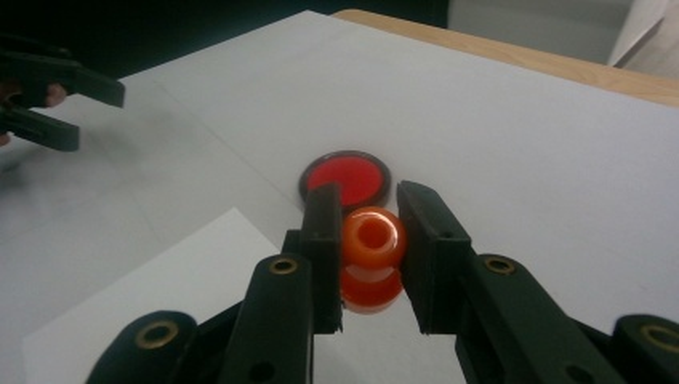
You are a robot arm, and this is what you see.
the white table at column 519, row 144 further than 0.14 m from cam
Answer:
Yes
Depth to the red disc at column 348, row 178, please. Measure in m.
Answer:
0.259 m
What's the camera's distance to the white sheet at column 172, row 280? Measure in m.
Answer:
0.225 m
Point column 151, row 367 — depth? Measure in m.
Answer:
0.049 m
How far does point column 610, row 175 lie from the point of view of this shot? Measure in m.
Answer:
0.247 m
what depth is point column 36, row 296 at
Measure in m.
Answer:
0.227 m
